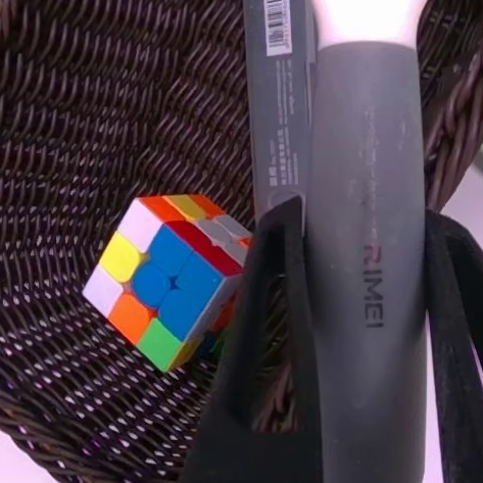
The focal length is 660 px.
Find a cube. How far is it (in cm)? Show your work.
Location: (166, 276)
Edges: (133, 345), (215, 206)
Apparent span = √((215 - 133)² + (345 - 206)²) = 161 px
Real span ≈ 7.5 cm
Depth = focal length · real span / apparent span = 660 · 7.5 / 161 = 30.7 cm
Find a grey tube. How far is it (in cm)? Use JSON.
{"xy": [367, 133], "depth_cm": 12.0}
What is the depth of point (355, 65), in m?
0.12
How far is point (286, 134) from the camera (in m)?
0.30
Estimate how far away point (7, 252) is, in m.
0.33
